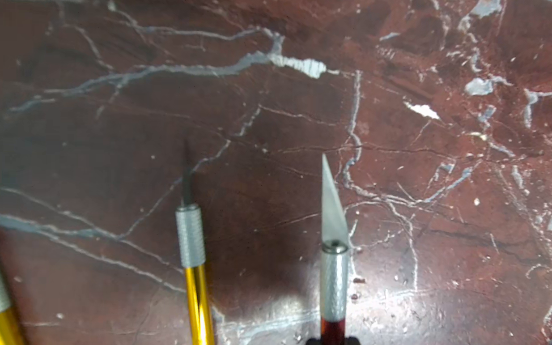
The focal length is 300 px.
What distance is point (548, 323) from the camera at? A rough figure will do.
130 millimeters

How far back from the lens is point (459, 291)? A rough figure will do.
127 millimeters

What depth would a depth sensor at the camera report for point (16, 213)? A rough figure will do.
121 millimeters

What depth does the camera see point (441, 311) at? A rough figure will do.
128 millimeters

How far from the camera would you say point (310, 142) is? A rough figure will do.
119 millimeters

